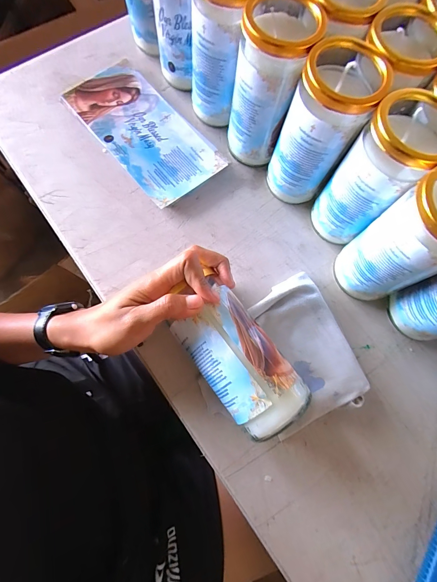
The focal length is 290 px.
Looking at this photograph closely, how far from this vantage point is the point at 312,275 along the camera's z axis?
1.081 feet

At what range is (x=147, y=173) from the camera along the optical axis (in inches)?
13.52

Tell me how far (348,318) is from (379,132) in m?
0.181

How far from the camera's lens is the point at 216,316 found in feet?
0.781

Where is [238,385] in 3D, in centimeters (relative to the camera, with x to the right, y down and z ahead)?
(1.6, 7.4, 22.5)

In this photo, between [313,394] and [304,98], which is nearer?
[304,98]

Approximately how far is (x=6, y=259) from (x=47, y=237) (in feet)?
0.523

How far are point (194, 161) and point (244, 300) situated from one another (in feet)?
0.602

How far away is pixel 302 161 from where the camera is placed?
28.2 cm

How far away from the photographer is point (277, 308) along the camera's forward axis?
0.298m

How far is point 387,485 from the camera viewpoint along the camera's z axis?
0.898 ft

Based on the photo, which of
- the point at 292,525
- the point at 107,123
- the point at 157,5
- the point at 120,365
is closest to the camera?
the point at 292,525

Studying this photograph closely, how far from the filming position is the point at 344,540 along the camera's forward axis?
0.261m

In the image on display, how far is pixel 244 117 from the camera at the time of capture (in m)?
0.298

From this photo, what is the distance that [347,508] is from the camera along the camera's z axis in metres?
0.267

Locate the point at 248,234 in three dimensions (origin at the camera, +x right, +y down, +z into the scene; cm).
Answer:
(3.5, -6.7, 33.7)

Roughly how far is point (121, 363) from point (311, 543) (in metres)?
0.319

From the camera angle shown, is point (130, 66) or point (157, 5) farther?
point (130, 66)

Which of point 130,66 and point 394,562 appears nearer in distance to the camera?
point 394,562

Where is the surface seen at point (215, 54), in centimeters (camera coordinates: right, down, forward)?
(-0.3, -23.5, 28.3)

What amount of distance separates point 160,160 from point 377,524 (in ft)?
1.452

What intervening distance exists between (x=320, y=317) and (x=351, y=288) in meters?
0.046

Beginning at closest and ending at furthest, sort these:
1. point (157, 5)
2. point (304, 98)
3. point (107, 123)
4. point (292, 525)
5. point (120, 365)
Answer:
point (304, 98) → point (292, 525) → point (157, 5) → point (107, 123) → point (120, 365)
